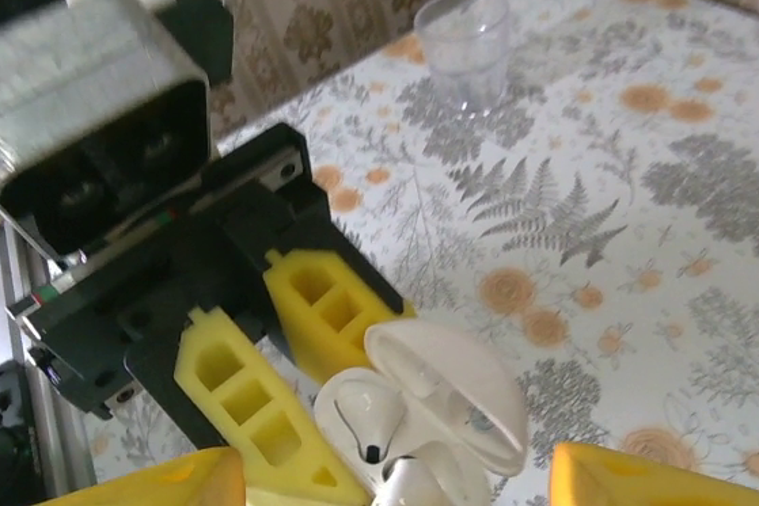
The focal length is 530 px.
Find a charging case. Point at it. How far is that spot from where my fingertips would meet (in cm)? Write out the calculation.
Where the fingertips would meet: at (397, 471), depth ≈ 9.3 cm
Charging case: at (463, 422), depth ≈ 12.0 cm
Forward = object depth - fingertip depth = 12.0 - 9.3 = 2.7 cm
Right of the fingertips ≈ 1.5 cm
Down from the fingertips ≈ -0.1 cm
Distance = √(forward² + right² + down²) = √(2.7² + 1.5² + (-0.1)²) = 3.1 cm
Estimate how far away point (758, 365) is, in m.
0.321
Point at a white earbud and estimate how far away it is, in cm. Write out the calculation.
Position in the image: (369, 409)
Opposite edges: (336, 406), (394, 432)
Span in pixels = √((394 - 336)² + (432 - 406)²) = 64 px
True span ≈ 1.5 cm
Distance = focal length · true span / span in pixels = 530 · 1.5 / 64 = 12.4 cm
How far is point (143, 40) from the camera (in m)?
0.091
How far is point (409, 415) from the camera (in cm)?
12.5
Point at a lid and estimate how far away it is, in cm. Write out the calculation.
Position in the image: (443, 368)
Opposite edges: (392, 322), (526, 441)
Span in pixels = √((526 - 392)² + (441 - 322)²) = 179 px
True span ≈ 4.0 cm
Distance = focal length · true span / span in pixels = 530 · 4.0 / 179 = 11.8 cm
